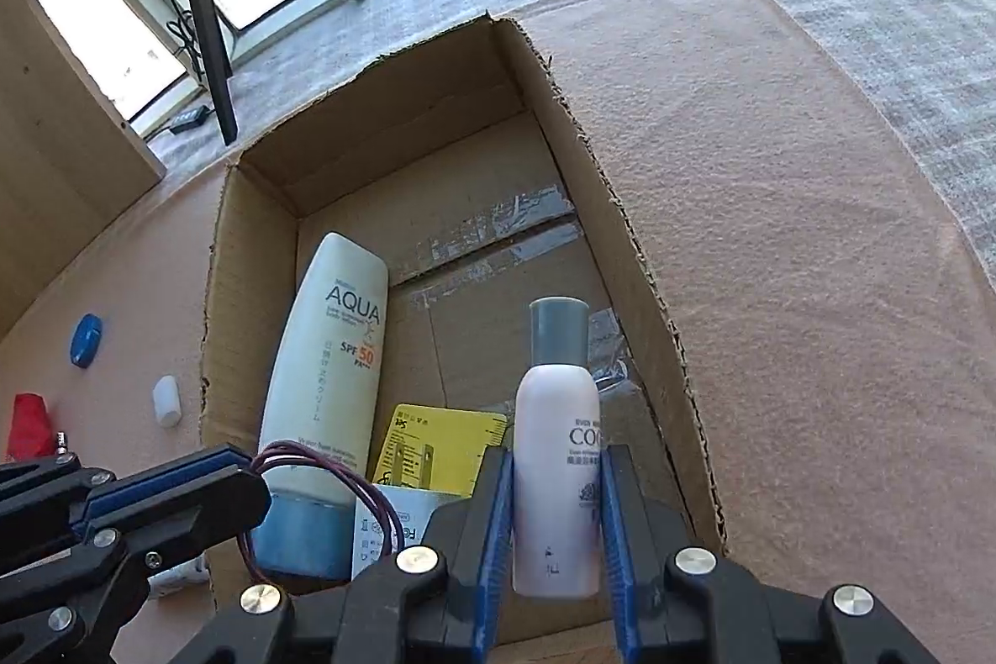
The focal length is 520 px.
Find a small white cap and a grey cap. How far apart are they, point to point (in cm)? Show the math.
Small white cap: at (166, 403), depth ≈ 25.2 cm
Grey cap: at (560, 333), depth ≈ 12.5 cm
Gap across the image ≈ 24.4 cm
Depth gap = 25.2 - 12.5 = 12.7 cm
Total distance = √(gap across the image² + depth gap²) = √(24.4² + 12.7²) = 27.5 cm
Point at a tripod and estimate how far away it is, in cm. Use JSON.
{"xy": [208, 23], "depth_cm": 30.5}
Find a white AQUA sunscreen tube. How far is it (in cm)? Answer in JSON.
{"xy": [330, 367], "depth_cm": 19.1}
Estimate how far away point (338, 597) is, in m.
0.071
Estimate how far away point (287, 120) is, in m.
0.227
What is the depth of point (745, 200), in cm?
21.3
